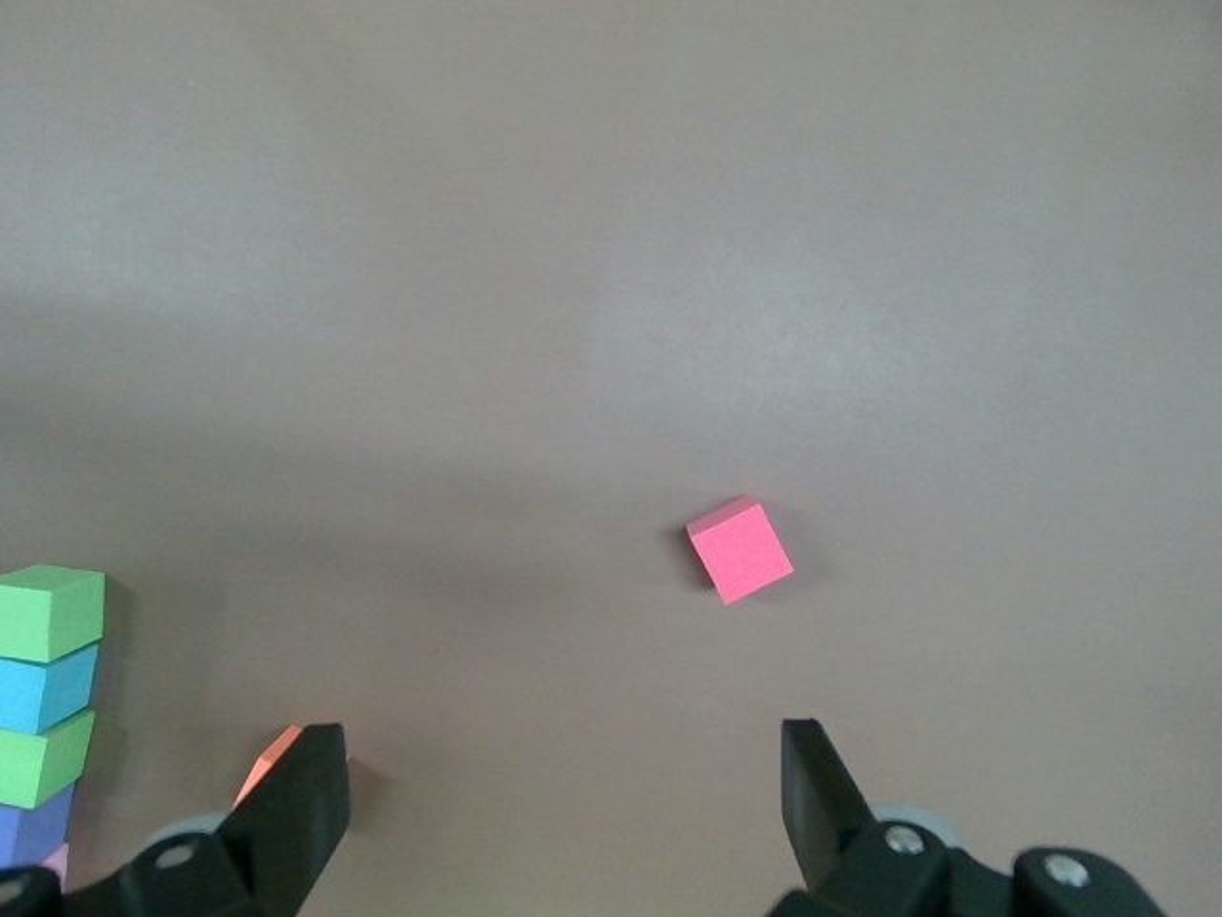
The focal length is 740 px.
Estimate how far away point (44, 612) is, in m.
0.594
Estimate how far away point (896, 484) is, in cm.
61.3
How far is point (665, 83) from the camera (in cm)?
59.0
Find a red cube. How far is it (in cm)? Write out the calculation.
Location: (741, 549)
Edge pixels: (702, 567), (775, 530)
Apparent span = √((775 − 702)² + (567 − 530)²) = 82 px
Physical span ≈ 6.3 cm
Distance = focal length × physical span / apparent span = 740 × 6.3 / 82 = 56.9 cm
